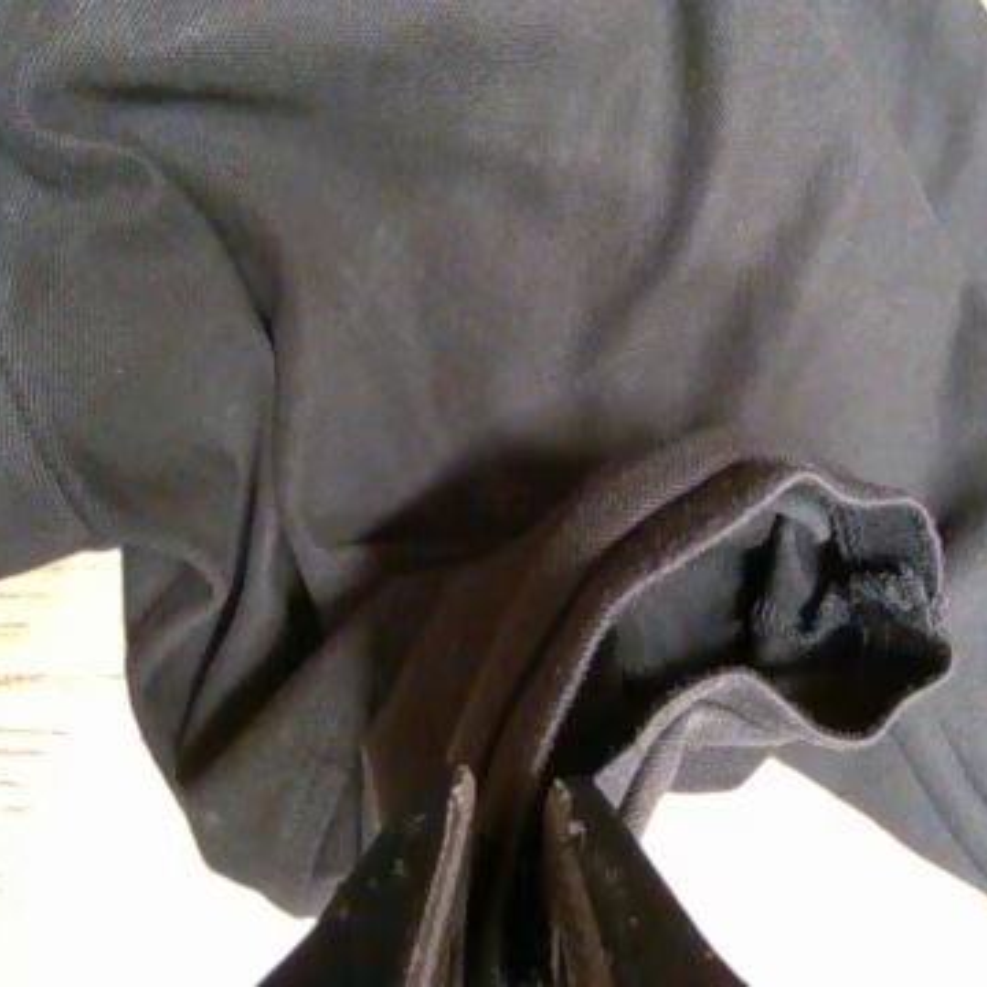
<question>How far should you strafe to line up with the dark fabric at (571, 344) (millimetres)?</question>
<answer>13 mm right</answer>
<question>Gripper frame: the dark fabric at (571, 344)'s up/down offset from the tool axis (millimetres)?</question>
<answer>14 mm up</answer>
